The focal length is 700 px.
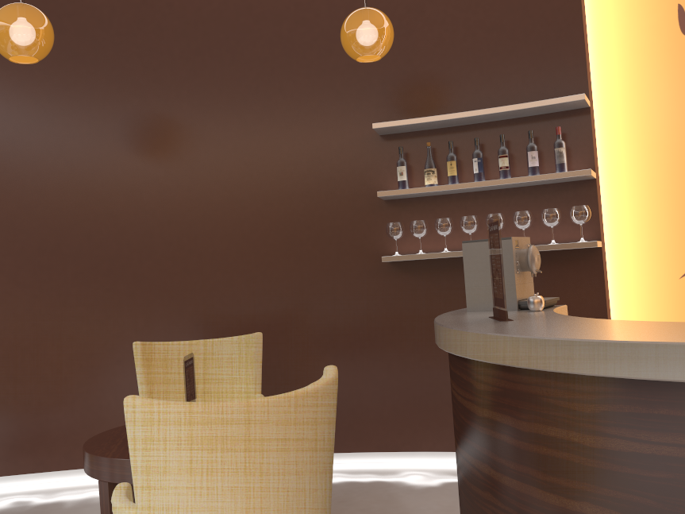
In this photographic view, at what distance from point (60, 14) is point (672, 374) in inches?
183

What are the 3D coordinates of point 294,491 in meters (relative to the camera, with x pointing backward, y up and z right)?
(-2.11, -0.70, -0.14)

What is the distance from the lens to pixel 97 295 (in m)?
4.87

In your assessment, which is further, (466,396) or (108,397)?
(108,397)

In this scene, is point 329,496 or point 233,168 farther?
point 233,168

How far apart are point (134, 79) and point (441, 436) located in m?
3.24

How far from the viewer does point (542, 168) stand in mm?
4479

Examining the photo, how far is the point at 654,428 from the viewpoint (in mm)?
1893

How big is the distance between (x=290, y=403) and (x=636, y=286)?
3648 mm

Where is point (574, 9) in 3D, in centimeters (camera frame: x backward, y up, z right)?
(-439, 154, 144)

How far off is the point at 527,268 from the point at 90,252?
10.0 ft

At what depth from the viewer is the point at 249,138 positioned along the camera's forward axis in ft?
16.1

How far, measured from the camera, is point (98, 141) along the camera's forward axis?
490 cm

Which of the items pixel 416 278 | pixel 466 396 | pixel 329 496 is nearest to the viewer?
pixel 329 496

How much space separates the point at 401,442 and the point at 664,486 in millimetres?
2983

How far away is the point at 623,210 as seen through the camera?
5.01 metres

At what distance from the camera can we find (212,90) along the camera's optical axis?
493 centimetres

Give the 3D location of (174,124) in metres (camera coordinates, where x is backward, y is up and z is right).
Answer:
(-4.93, 0.94, -1.19)

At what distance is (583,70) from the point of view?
4.37 m

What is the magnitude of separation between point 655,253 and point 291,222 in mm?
2517

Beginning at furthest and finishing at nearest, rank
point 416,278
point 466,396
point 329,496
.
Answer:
point 416,278 > point 466,396 > point 329,496

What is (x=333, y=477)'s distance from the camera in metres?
4.62
